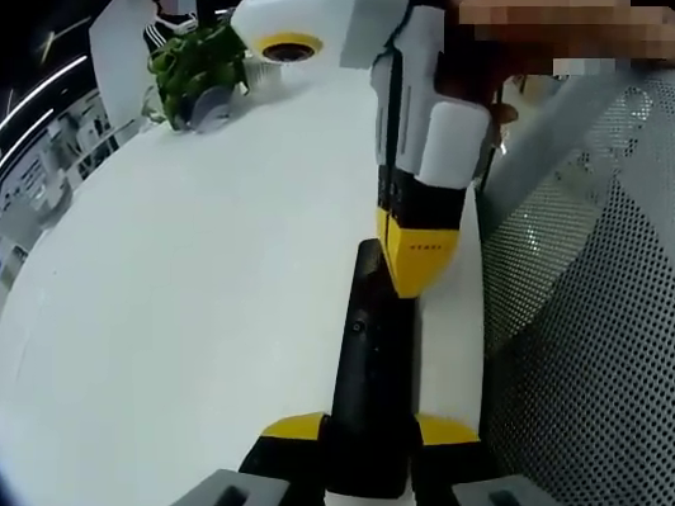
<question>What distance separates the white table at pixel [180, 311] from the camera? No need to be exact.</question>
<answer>Estimated at 18 cm.</answer>
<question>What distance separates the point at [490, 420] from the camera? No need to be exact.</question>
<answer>Estimated at 11 cm.</answer>
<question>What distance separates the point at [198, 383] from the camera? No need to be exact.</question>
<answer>Estimated at 14 cm.</answer>
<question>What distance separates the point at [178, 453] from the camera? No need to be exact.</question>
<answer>Estimated at 11 cm.</answer>
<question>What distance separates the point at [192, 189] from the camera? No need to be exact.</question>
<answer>Estimated at 30 cm.</answer>
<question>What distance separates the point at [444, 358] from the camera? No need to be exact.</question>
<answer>Estimated at 13 cm.</answer>
